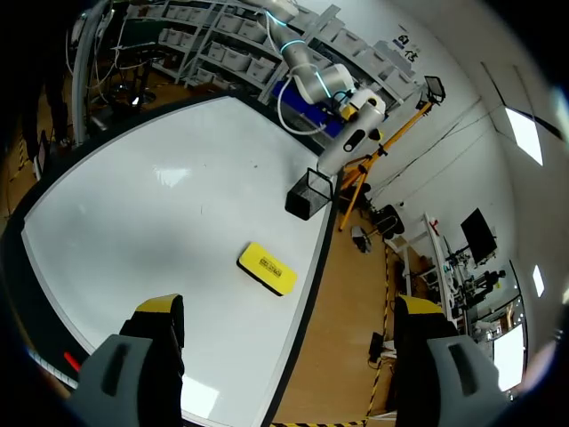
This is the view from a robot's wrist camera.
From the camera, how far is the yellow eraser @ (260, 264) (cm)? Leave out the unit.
32.5

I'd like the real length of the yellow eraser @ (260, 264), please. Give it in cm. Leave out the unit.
11.2

